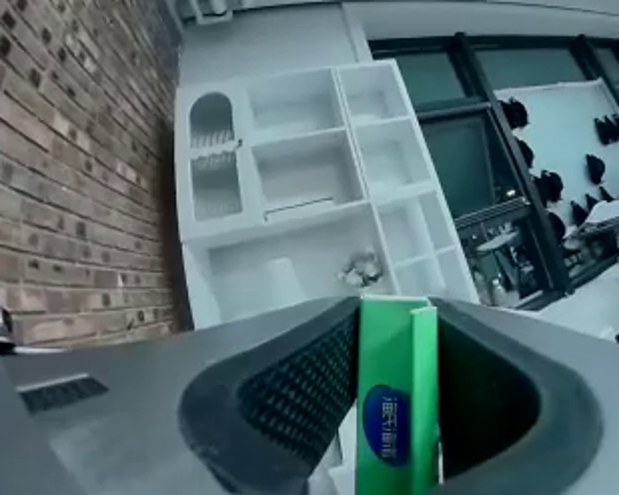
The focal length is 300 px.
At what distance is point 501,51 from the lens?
1.901 metres

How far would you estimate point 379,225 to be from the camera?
111.5cm

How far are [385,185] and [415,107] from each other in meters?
0.824

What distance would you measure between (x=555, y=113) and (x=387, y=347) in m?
2.815

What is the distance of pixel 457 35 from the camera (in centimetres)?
182.7

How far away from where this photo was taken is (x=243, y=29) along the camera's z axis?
5.391ft

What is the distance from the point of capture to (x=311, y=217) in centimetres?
120.2

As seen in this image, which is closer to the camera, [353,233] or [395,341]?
[395,341]

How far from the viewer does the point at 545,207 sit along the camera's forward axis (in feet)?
5.598

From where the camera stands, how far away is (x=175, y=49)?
4.984 feet

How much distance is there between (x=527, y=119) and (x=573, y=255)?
1.147 m

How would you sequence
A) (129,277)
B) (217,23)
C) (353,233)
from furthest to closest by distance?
(217,23) > (353,233) > (129,277)

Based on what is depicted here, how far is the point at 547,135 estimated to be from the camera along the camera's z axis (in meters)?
1.776

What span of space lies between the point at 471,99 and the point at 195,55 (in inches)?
75.51

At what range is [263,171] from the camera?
142.0 centimetres

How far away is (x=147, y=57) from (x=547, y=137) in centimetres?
269.8

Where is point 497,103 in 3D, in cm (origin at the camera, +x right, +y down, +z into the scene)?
(134.5, -100.1, 172.8)

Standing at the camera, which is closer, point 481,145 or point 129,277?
point 129,277

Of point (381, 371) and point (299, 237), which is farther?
point (299, 237)

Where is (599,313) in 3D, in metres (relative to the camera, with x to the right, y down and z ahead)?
(1.704, 0.547, 1.385)

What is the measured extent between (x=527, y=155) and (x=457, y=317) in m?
2.311

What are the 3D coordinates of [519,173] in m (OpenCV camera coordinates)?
(1.407, -0.439, 1.683)

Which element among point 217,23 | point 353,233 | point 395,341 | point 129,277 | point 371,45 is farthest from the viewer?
point 371,45
